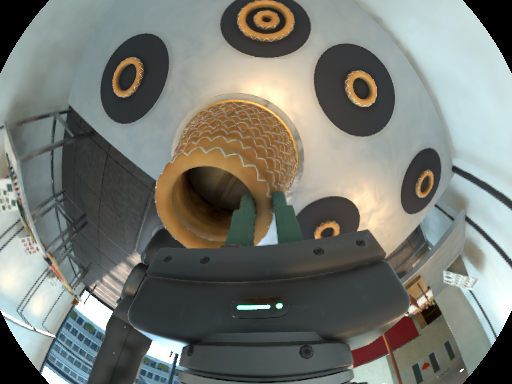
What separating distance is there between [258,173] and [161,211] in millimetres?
108

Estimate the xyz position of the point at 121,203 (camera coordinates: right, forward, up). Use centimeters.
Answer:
(-135.9, 134.1, -11.6)

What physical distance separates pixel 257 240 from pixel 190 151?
0.352 ft

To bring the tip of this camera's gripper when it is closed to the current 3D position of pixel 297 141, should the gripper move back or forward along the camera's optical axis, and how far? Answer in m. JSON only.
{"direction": "forward", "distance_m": 0.128}

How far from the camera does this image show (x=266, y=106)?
0.267 metres

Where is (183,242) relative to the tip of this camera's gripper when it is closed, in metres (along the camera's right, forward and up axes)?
(-0.090, 0.011, -0.048)

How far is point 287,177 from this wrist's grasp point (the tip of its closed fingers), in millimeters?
85

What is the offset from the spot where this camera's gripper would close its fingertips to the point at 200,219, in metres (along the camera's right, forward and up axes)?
(-0.084, 0.061, -0.029)

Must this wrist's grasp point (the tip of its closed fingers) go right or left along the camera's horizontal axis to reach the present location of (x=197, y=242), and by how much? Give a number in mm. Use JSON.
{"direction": "left", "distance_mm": 74}

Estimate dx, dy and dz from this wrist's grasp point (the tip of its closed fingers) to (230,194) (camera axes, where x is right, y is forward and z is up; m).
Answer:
(-0.059, 0.176, 0.004)

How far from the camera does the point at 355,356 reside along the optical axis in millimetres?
2197

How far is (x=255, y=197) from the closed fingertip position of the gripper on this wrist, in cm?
1.7

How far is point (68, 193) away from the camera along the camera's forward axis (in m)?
1.334

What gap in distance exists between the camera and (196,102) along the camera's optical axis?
30.3cm

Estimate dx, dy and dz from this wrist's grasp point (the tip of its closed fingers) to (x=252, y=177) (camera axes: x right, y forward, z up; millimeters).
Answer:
(-11, -23, 21)

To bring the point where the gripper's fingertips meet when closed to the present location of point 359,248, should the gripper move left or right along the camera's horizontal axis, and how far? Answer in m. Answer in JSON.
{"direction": "right", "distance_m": 0.037}

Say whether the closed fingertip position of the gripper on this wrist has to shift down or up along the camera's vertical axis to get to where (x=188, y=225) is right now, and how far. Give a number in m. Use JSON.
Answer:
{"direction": "down", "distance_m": 0.034}

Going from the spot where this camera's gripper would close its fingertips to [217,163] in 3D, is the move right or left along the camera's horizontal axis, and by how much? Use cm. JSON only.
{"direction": "left", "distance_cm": 3.9}

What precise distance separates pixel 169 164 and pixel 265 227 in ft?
0.353

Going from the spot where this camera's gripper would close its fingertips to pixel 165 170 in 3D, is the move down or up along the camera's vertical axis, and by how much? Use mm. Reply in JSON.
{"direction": "up", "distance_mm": 29}
